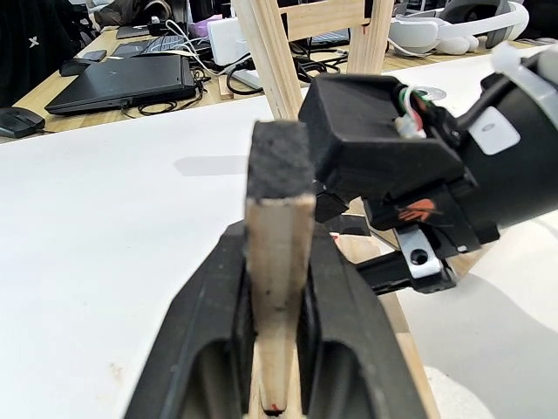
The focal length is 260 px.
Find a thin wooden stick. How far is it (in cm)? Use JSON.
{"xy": [280, 194], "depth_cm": 4.9}
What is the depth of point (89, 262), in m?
0.212
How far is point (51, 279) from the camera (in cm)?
20.1
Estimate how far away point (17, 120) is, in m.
0.418
